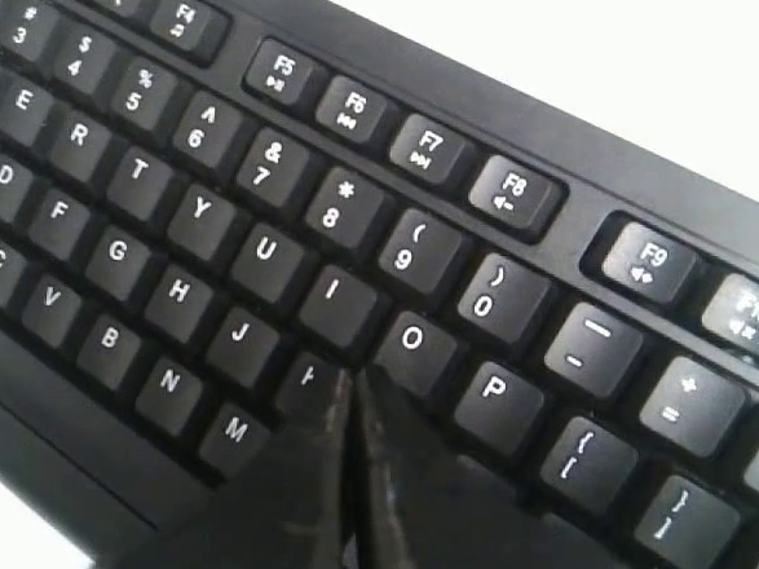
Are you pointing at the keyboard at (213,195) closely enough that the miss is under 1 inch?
no
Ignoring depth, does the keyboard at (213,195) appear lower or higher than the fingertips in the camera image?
higher
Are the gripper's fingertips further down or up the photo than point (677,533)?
up
